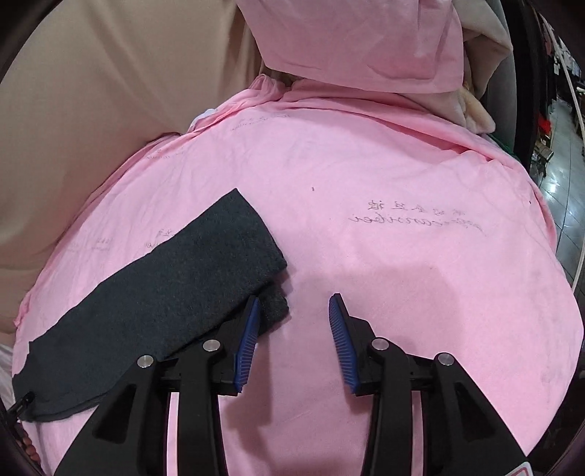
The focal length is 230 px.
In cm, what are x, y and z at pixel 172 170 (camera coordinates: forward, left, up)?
(30.2, 19.7, 11.9)

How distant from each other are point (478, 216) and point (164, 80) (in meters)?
0.52

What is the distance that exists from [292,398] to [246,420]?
0.03 metres

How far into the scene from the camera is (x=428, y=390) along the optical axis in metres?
0.06

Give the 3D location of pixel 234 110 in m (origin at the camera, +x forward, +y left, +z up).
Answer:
(0.352, 0.116, 0.250)

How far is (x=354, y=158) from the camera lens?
0.20 meters

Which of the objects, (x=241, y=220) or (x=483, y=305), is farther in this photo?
(x=241, y=220)

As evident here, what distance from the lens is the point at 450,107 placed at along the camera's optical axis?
0.21 meters

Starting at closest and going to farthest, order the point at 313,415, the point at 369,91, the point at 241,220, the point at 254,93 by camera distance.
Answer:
the point at 313,415 < the point at 241,220 < the point at 369,91 < the point at 254,93

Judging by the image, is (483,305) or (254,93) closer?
(483,305)

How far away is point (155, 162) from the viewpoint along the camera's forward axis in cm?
35.9

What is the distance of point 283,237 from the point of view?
16.5cm

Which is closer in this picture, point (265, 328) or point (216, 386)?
point (216, 386)

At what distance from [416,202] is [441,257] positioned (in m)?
0.06

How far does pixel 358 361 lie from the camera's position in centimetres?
7.3

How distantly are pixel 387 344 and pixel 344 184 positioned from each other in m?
0.14

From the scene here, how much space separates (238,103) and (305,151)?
0.806 feet

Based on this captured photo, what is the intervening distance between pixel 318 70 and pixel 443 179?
216 millimetres

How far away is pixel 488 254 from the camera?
111mm

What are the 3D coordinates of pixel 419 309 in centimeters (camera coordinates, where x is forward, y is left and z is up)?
(10.7, -6.7, -3.5)

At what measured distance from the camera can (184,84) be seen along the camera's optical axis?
0.31 metres

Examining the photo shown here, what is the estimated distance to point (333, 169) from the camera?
198 mm

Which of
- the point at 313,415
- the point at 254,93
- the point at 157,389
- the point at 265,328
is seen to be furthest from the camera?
the point at 254,93
